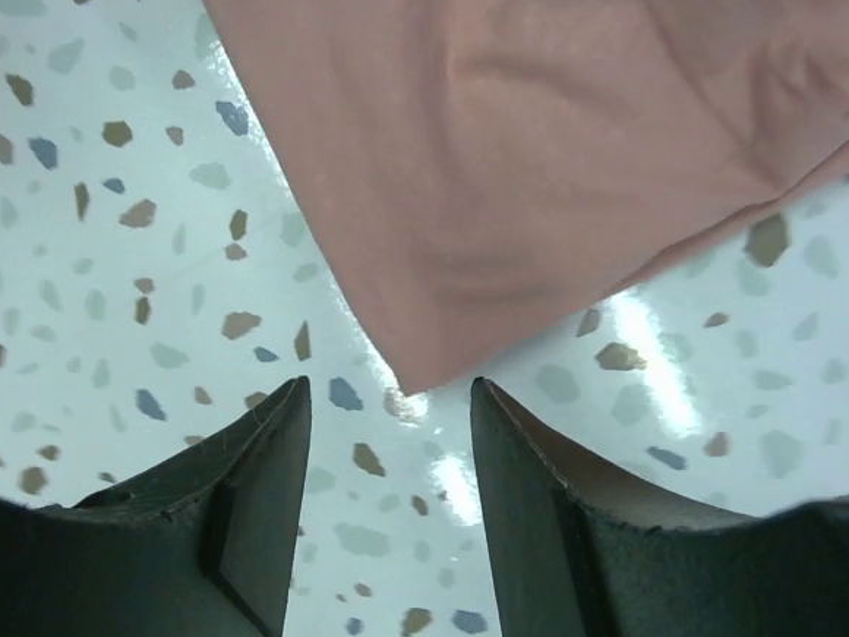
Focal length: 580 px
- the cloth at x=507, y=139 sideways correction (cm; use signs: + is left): -4.7
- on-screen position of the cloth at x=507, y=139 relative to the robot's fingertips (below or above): above
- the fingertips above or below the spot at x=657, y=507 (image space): above
